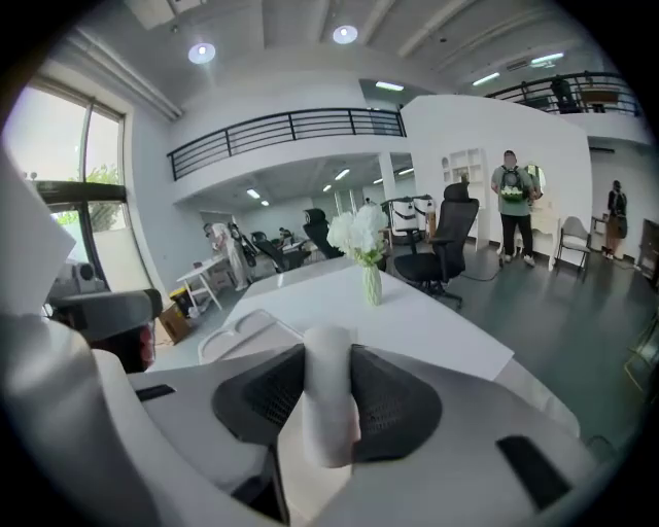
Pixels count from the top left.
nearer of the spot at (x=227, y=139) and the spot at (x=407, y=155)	the spot at (x=227, y=139)
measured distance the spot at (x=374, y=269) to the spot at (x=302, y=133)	12.3 ft
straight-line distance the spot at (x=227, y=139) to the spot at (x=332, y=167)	8.9 ft
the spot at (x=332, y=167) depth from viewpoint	12.9 ft
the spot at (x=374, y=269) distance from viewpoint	1.3 ft
